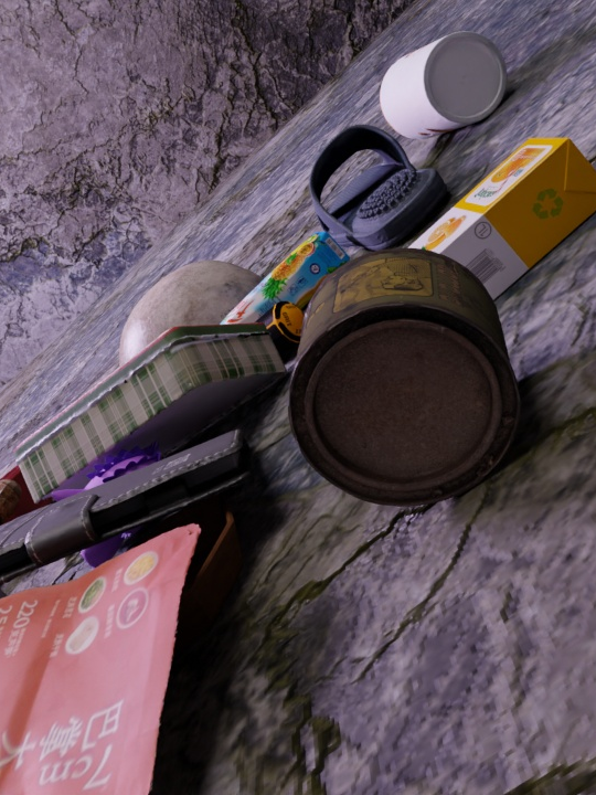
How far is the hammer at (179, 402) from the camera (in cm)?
87.5
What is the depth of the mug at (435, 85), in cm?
94.1
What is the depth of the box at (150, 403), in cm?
76.7
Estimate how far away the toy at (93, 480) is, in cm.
71.9
